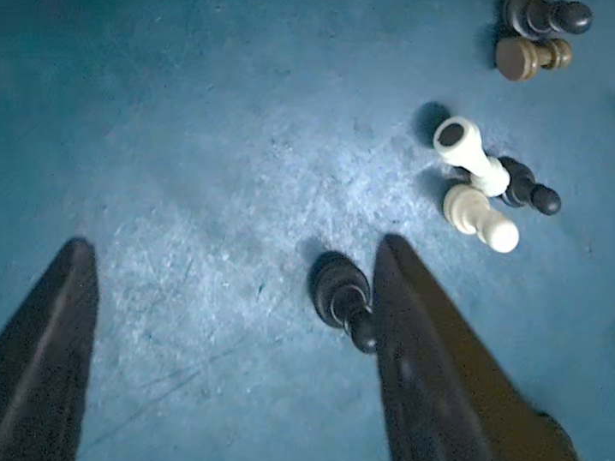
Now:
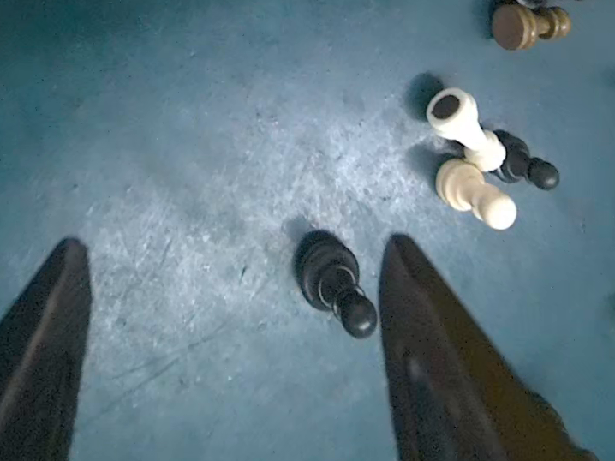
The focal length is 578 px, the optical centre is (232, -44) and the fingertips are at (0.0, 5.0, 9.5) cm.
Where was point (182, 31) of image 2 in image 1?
[201, 64]
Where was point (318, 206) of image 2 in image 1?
[330, 228]
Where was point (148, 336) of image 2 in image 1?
[172, 348]
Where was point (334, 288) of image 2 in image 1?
[345, 306]
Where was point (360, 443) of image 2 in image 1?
[371, 457]
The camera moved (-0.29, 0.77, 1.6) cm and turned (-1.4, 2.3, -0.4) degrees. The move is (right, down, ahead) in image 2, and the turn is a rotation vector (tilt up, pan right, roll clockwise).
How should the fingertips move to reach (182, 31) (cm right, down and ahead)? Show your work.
In image 1: (201, 64)
Lens distortion: small, but non-square pixels can throw off triangulation
Depth: about 18.9 cm
Right of the camera: about -1.6 cm
Down from the camera: about 2.3 cm
Offset = (right, down, depth) - fingertips = (-1.6, 2.3, 18.9) - (0.0, 5.0, 9.5) = (-1.6, -2.7, 9.4) cm
Would the fingertips close on that exact spot? no
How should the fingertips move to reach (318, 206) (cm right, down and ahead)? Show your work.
In image 1: (330, 228)
Lens distortion: small
Corrected for the turn = (330, 228) rotated by (1.4, -2.3, 0.4) degrees = (304, 210)
Disparity in x = 304 - 318 = -14 px
Pixels from centre = 304 - 232 = 72 px
Depth = (focal length * move right - pixels from centre * move ahead) / disparity = (578 * (-0.29) - 72 * 1.6) / (-14) = (-167.62 - 115.2) / (-14) = -282.82 / (-14) = 20.2 cm
Right of the camera: about 3.0 cm
Down from the camera: about 8.2 cm
Offset = (right, down, depth) - fingertips = (3.0, 8.2, 20.2) - (0.0, 5.0, 9.5) = (3.0, 3.2, 10.7) cm
Would the fingertips close on that exact spot? no
